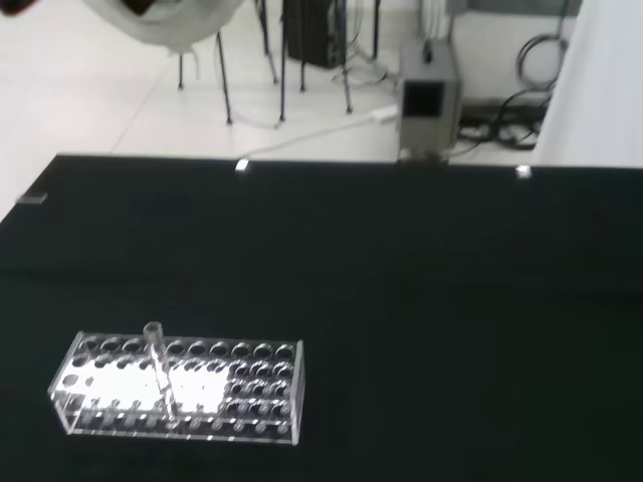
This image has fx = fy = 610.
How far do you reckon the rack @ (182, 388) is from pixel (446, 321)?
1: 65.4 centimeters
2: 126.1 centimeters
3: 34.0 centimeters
3: 34.0 centimeters
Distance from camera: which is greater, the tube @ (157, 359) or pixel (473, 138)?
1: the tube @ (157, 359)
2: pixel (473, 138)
2: pixel (473, 138)
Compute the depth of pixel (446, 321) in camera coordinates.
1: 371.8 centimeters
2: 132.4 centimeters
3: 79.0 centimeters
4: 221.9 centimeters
3: 79.0 centimeters
